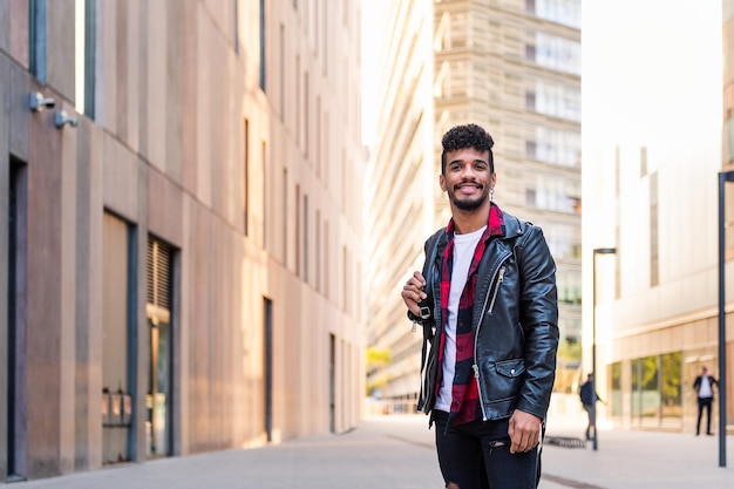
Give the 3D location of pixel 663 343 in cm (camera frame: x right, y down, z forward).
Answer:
(912, 304, 4019)

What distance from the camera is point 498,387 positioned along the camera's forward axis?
379 centimetres

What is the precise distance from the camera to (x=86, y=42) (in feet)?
48.6

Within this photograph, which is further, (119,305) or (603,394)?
(603,394)

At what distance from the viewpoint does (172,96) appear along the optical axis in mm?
18859

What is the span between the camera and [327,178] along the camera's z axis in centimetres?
4294

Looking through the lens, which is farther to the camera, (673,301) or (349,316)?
(349,316)

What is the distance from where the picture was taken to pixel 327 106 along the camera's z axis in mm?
43188

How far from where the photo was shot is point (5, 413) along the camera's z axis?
11625mm

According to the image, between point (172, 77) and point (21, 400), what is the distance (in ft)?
25.4

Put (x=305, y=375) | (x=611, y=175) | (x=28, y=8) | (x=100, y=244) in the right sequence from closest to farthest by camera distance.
1. (x=28, y=8)
2. (x=100, y=244)
3. (x=305, y=375)
4. (x=611, y=175)

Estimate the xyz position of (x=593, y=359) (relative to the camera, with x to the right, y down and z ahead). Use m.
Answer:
(4.32, 2.19, 24.83)

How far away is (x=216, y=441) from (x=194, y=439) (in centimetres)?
180

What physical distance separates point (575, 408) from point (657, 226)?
30.9 meters

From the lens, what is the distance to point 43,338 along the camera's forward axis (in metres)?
12.8

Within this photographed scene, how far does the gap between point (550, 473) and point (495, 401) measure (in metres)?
11.0

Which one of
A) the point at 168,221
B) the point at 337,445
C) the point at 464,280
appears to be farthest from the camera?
the point at 337,445

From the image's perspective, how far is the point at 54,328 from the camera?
43.3 ft

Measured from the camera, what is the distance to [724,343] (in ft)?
51.4

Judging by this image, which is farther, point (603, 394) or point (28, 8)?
point (603, 394)

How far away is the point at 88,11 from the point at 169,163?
3994 millimetres

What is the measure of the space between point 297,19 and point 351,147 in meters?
16.7

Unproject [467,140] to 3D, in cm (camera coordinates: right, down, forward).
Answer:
(31, -32, 398)
